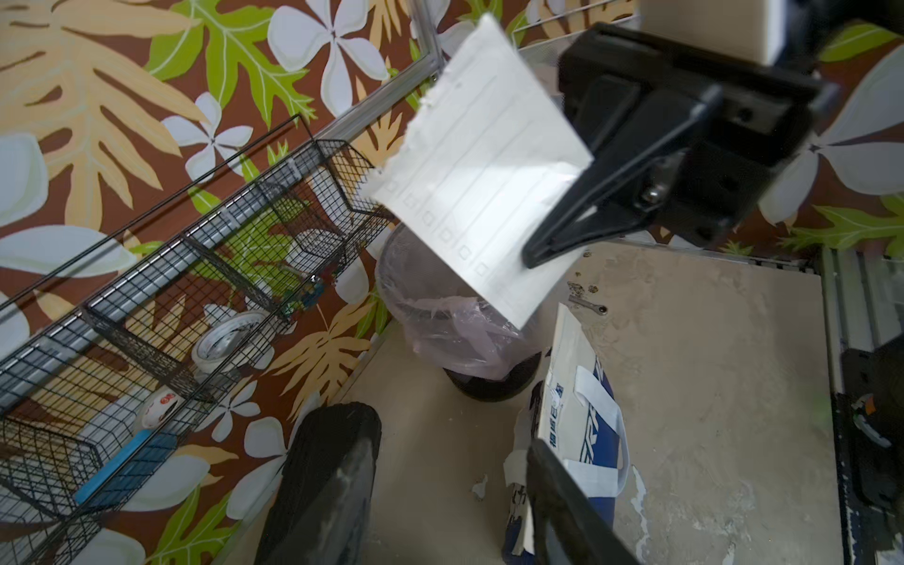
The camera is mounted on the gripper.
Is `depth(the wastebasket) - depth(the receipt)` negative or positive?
positive
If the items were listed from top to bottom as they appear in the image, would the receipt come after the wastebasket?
no
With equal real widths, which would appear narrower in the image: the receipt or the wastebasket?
the wastebasket
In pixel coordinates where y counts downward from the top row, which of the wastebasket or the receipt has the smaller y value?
the receipt
